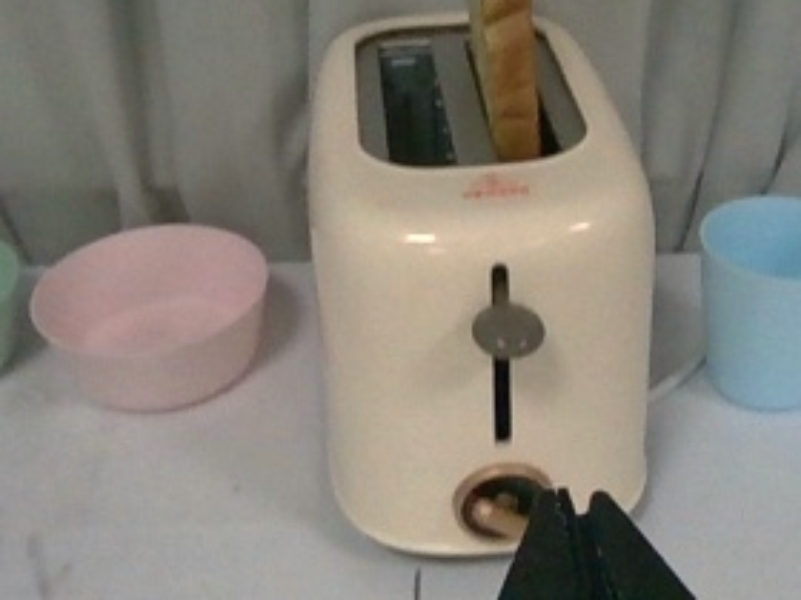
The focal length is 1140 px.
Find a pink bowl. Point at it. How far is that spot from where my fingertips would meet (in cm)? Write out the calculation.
Where the fingertips would meet: at (525, 515), depth: about 10.0 cm
Pink bowl: at (153, 310), depth: about 62.1 cm
Ahead = object depth - fingertip depth = 62.1 - 10.0 = 52.1 cm
Right of the fingertips: about -16.2 cm
Down from the fingertips: about 0.5 cm
Total distance = sqrt(ahead^2 + right^2 + down^2) = sqrt(52.1^2 + (-16.2)^2 + 0.5^2) = 54.6 cm
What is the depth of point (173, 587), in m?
0.460
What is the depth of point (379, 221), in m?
0.397
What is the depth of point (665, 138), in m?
0.608
